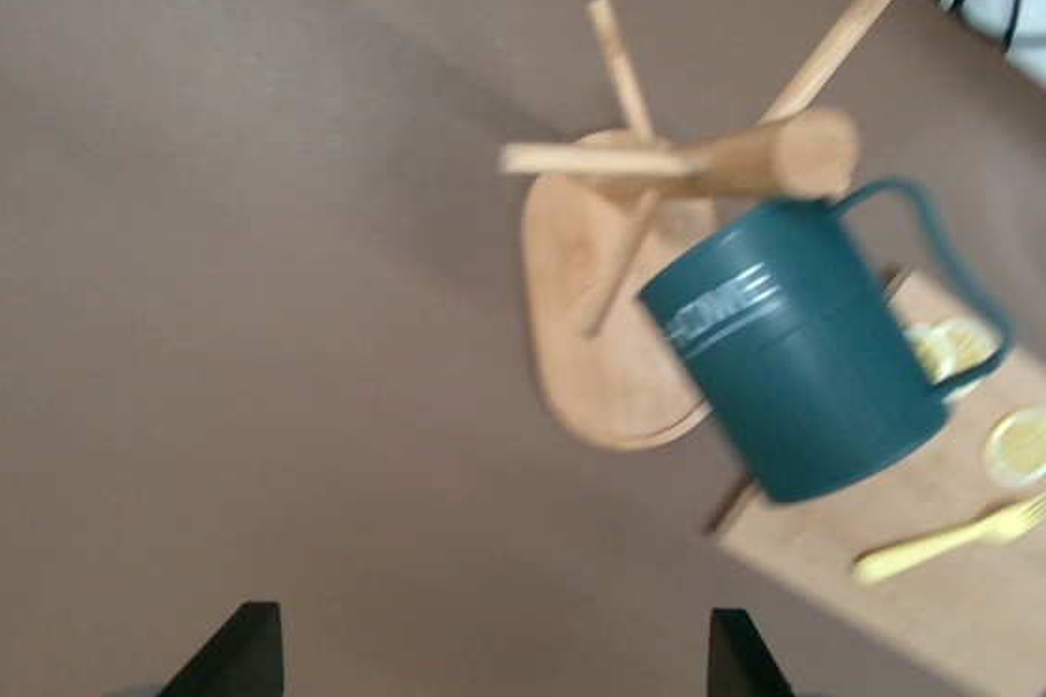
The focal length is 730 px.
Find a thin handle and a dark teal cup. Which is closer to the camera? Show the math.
Thin handle: at (900, 555), depth: about 55.3 cm
Dark teal cup: at (784, 330), depth: about 23.3 cm
Comparison: 23.3 < 55.3
Closer to the camera: dark teal cup
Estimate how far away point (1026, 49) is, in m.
0.508
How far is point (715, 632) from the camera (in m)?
0.146
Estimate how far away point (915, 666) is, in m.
0.606
